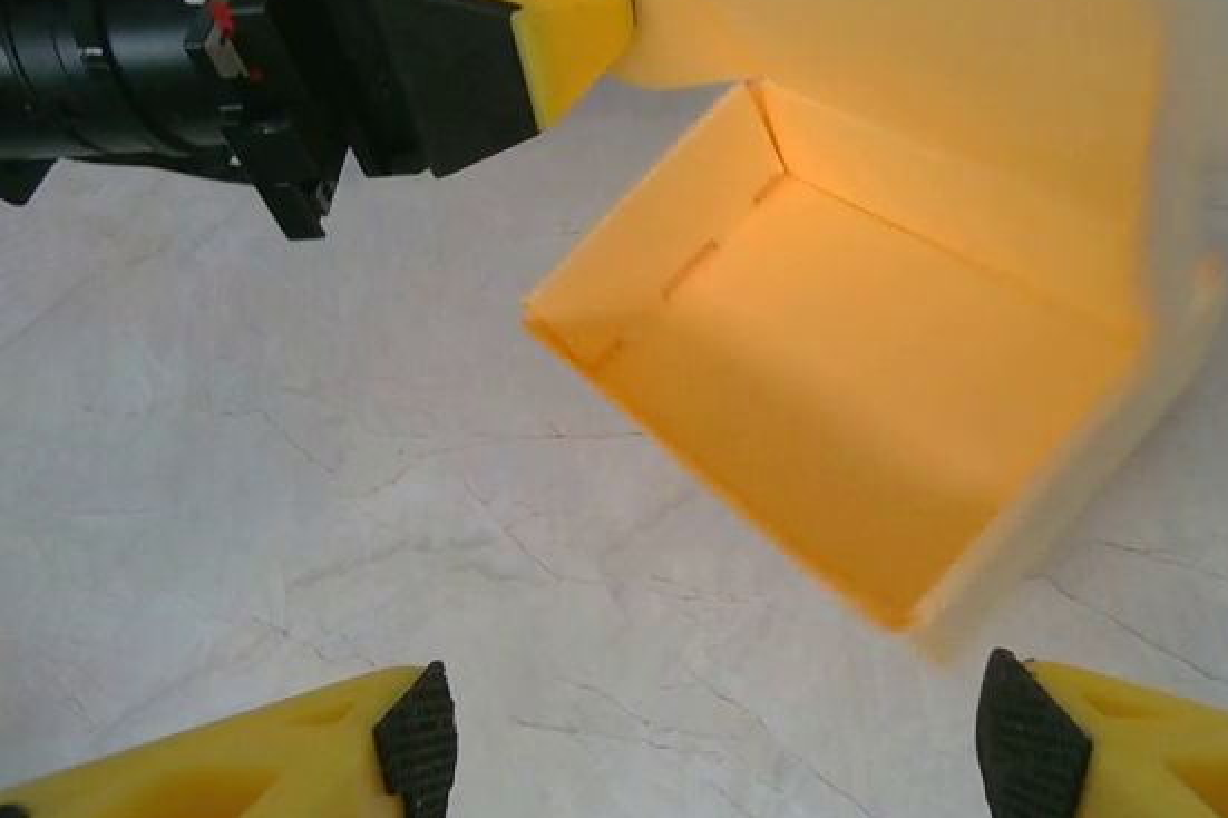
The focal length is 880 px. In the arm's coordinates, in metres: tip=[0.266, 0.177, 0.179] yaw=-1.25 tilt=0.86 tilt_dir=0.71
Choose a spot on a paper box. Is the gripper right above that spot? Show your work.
Paper box: pixel (892, 400)
Going straight down, the gripper lands at: (966, 680)
Gap right in the picture ≈ -0.012 m
Gap up in the picture ≈ 0.079 m
Picture right, in the arm's axes = (cos(yaw), sin(yaw)) = (cos(-1.25), sin(-1.25)) = (0.315, -0.949)
Picture up, in the arm's axes = (-sin(yaw), cos(yaw)) = (0.949, 0.315)
Move = gap right · picture right + gap up · picture up = -0.012 · (0.315, -0.949) + 0.079 · (0.949, 0.315) = (0.071, 0.036) m
New position = tip + move = (0.266, 0.177) + (0.071, 0.036) = (0.337, 0.213) m
Distance to move = √(0.071² + 0.036²) = 0.080 m
Lined up (within 0.02 m)? 0.080 ≥ 0.02, so no
